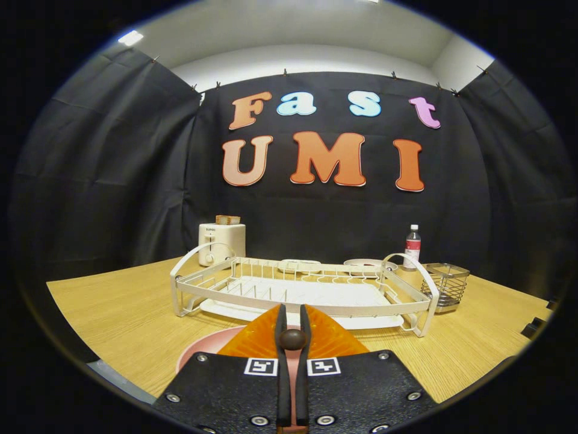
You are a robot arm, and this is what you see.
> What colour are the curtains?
The curtains are black.
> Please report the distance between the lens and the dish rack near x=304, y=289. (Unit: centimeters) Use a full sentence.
The estimated depth of the dish rack near x=304, y=289 from the camera is 42.0cm.
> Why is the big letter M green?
It's orange, not green.
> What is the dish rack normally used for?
It is used for holding washed dishes while they dry.
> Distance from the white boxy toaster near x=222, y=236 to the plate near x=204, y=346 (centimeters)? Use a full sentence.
The actual distance between the plate near x=204, y=346 and the white boxy toaster near x=222, y=236 is close to 44.4cm.
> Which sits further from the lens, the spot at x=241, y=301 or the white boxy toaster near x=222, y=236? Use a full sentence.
Comparing the white boxy toaster near x=222, y=236 with the spot at x=241, y=301, the object at greater depth is the white boxy toaster near x=222, y=236.
